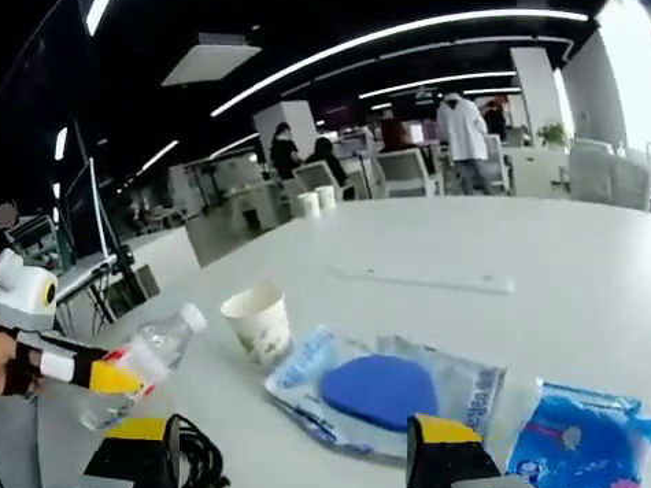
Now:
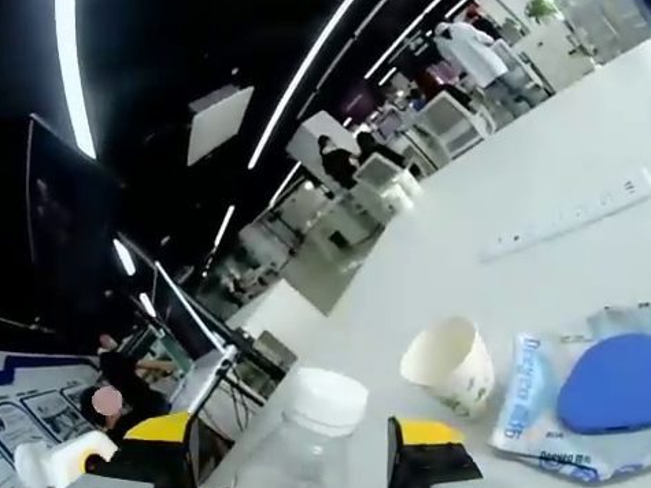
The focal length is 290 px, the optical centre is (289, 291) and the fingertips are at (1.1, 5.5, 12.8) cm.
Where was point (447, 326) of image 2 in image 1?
[263, 285]
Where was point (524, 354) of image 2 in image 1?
[315, 338]
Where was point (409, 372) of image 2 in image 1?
[225, 308]
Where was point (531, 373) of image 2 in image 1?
[315, 352]
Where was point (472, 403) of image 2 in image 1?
[262, 352]
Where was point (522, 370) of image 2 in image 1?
[309, 347]
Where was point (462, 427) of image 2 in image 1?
[251, 370]
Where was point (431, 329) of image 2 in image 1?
[255, 287]
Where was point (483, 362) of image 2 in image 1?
[278, 323]
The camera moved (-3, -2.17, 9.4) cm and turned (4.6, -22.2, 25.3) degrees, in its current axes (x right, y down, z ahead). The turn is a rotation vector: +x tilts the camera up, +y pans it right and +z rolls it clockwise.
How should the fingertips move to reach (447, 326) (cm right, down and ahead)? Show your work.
Match in image 1: (263, 285)
Lens distortion: too large to triangulate
Depth by eye ≈ 22.4 cm
Right of the camera ≈ 13.7 cm
Down from the camera ≈ 3.1 cm
Offset = (right, down, depth) − fingertips = (13.7, 3.1, 22.4) − (1.1, 5.5, 12.8) = (12.6, -2.4, 9.6) cm
If I closed now, would that point be between the fingertips? no
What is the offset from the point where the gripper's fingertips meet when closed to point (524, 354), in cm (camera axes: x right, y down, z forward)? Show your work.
Match in image 1: (315, 338)
Lens distortion: too large to triangulate
Depth by eye ≈ 17.8 cm
Right of the camera ≈ 19.4 cm
Down from the camera ≈ 5.2 cm
Offset = (right, down, depth) − fingertips = (19.4, 5.2, 17.8) − (1.1, 5.5, 12.8) = (18.3, -0.3, 5.0) cm
If I closed now, would that point be between the fingertips? no
